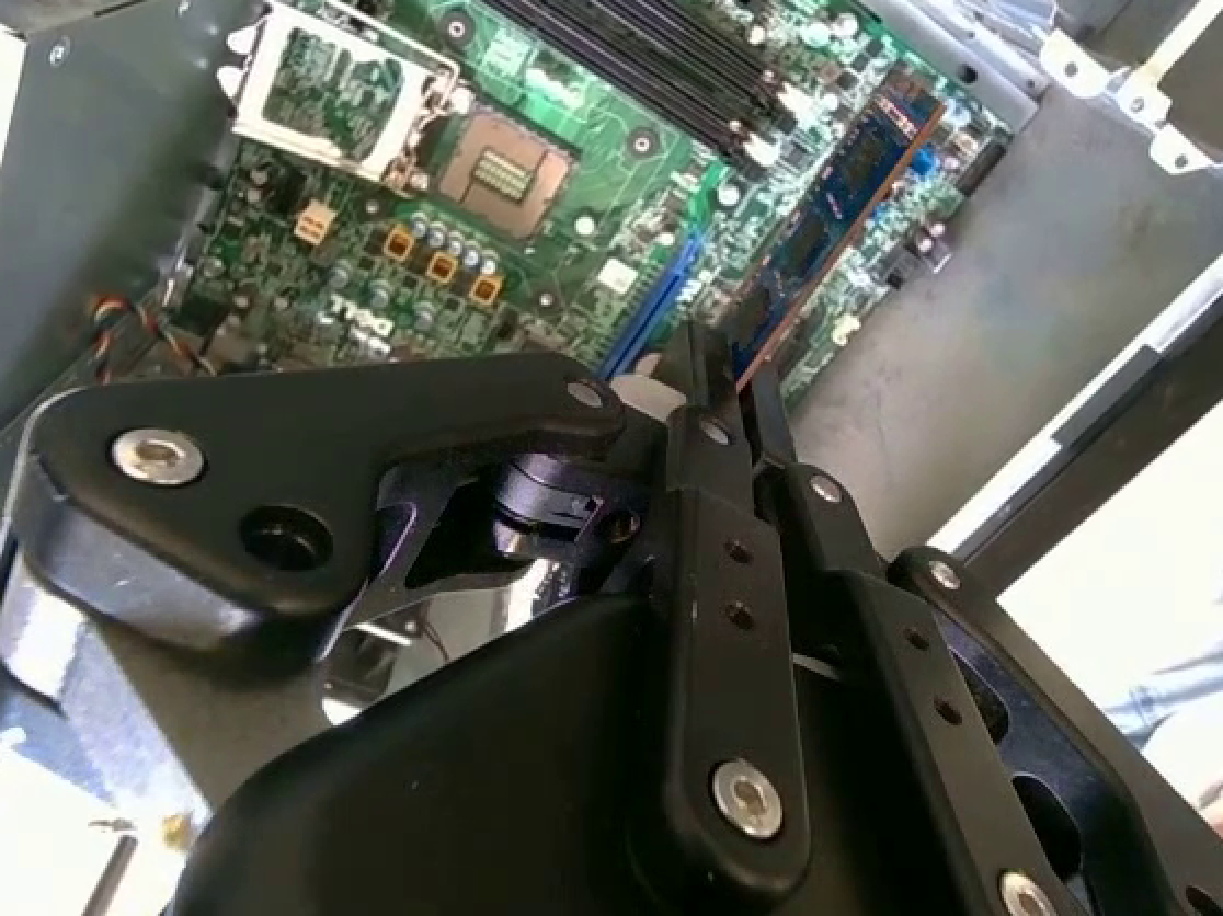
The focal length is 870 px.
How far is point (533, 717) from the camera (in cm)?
6.9
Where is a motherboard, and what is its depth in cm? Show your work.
Pixel: (564, 117)
Edges: (235, 118), (997, 153)
Apparent size = sqrt((997 - 235)^2 + (153 - 118)^2) = 763 px
Physical size ≈ 27.1 cm
Distance = focal length * physical size / apparent size = 870 * 27.1 / 763 = 30.9 cm
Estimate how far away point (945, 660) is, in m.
0.089
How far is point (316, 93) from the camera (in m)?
0.306
